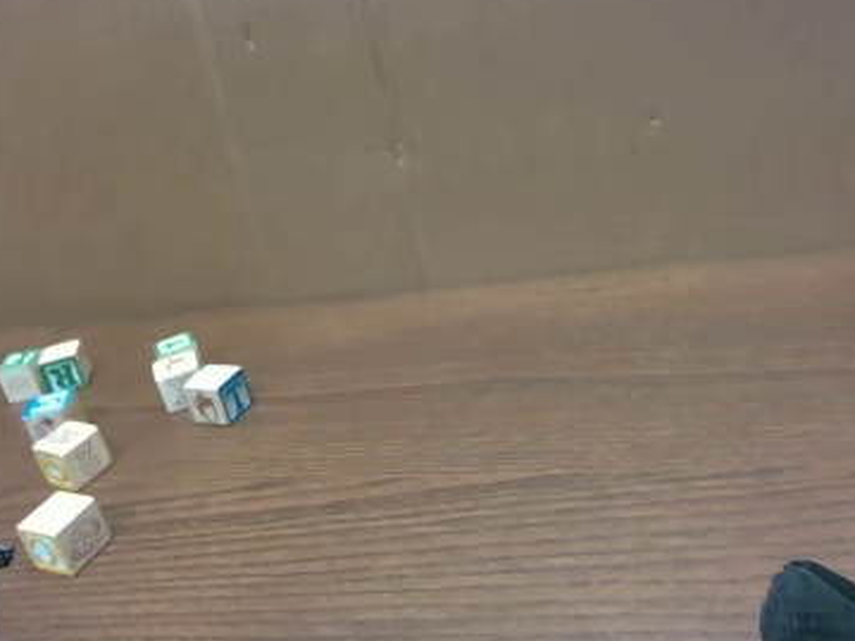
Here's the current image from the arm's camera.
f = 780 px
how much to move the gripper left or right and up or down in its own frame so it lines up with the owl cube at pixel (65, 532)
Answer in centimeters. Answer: left 17.4 centimeters, down 19.9 centimeters
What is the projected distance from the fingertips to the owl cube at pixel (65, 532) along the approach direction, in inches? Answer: 9.6 inches
